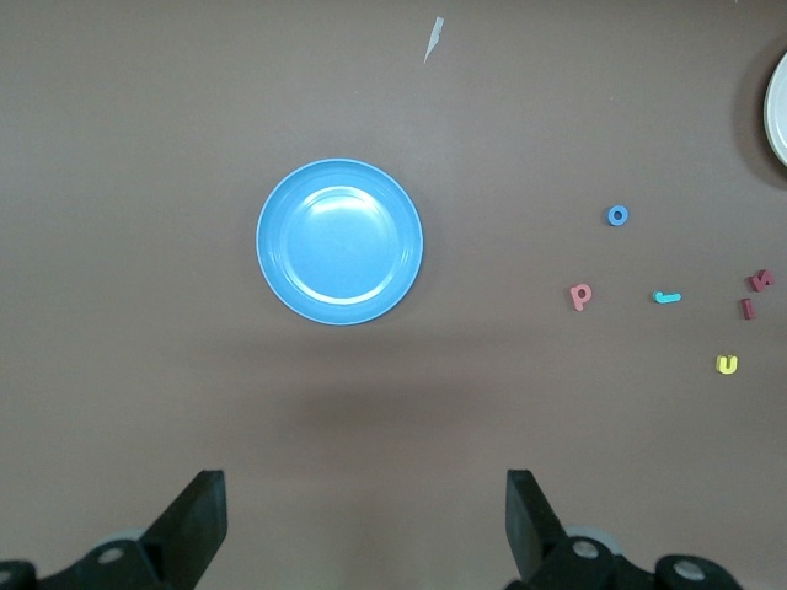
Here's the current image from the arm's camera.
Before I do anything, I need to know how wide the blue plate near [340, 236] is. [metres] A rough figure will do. About 0.20 m.
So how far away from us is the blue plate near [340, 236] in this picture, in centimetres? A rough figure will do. Roughly 58 cm.
